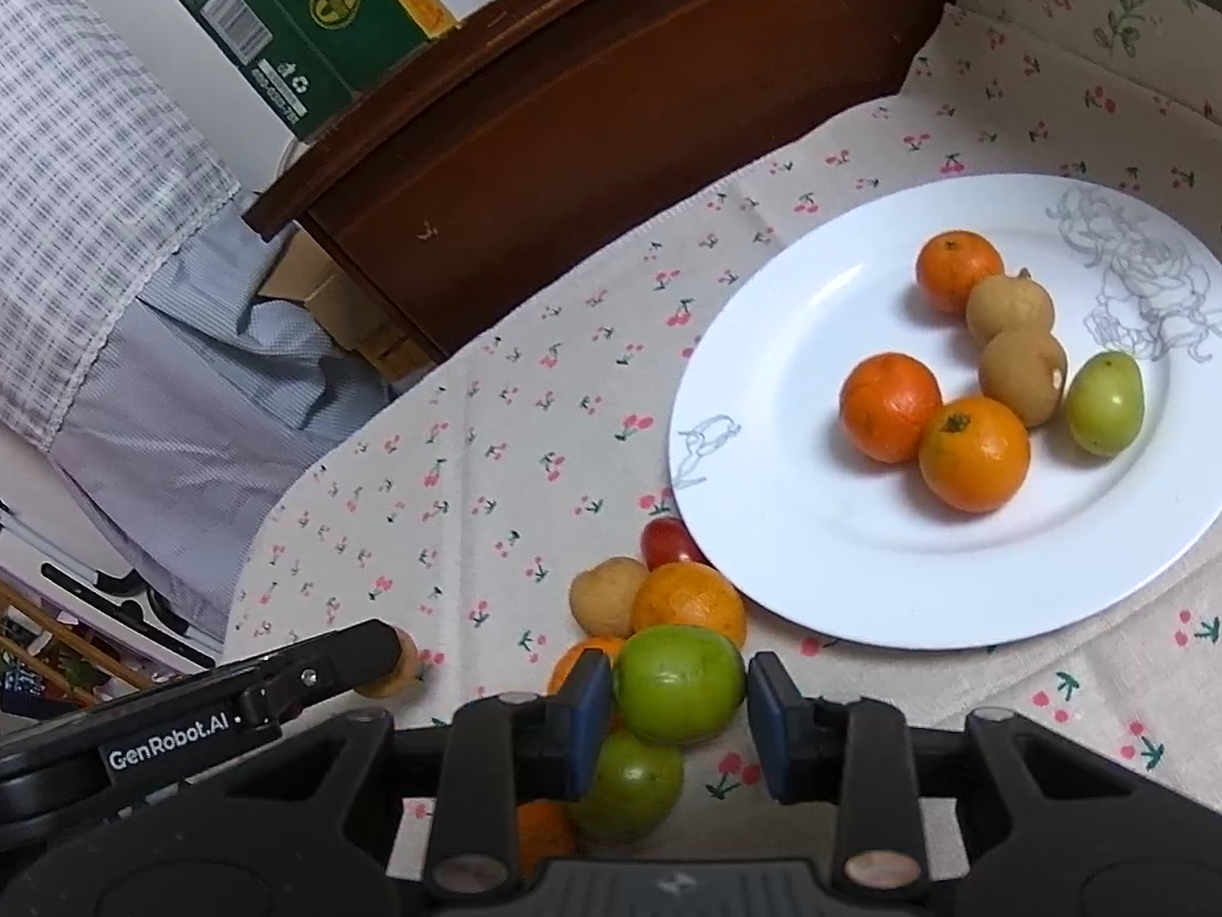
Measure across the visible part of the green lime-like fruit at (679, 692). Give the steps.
True span ≈ 2.7 cm
Edge pixels: (679, 624), (679, 748)
Span in pixels = 748 − 624 = 124 px
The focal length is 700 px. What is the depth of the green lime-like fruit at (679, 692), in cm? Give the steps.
Distance = focal length × true span ÷ span in pixels = 700 × 2.7 ÷ 124 = 15.2 cm
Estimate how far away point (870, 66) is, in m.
0.342
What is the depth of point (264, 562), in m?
0.415
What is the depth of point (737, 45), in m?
0.334
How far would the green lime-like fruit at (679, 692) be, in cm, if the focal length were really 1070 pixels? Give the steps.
Distance = focal length × true span ÷ span in pixels = 1070 × 2.7 ÷ 124 = 23.3 cm
